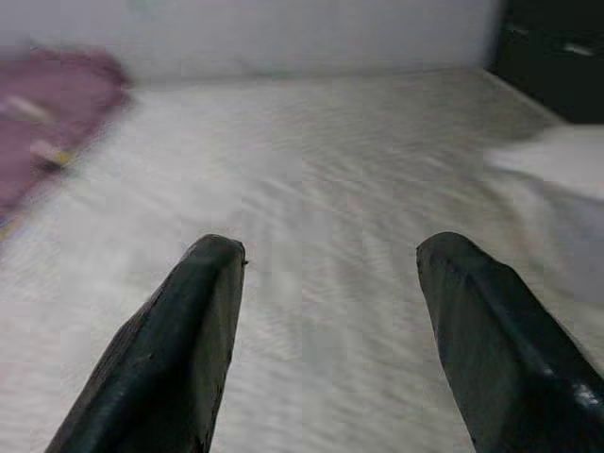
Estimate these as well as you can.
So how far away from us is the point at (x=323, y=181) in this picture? The camera is 81.5cm from the point at (x=323, y=181).
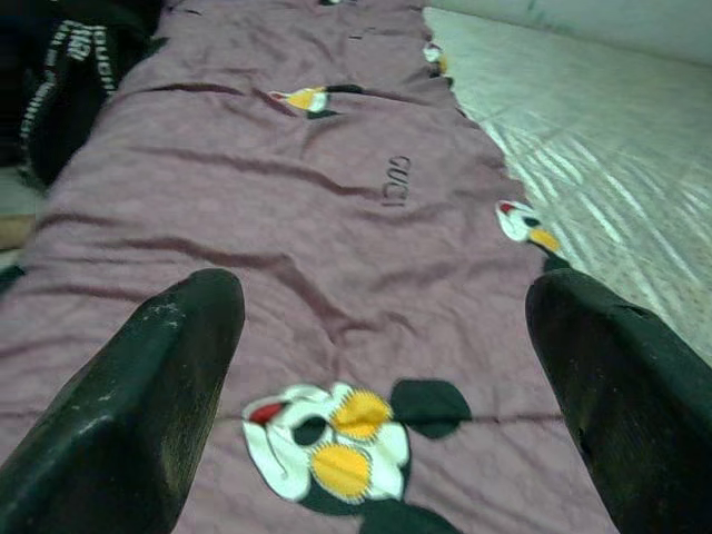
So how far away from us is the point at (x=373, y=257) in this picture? The camera is 38.7cm from the point at (x=373, y=257).
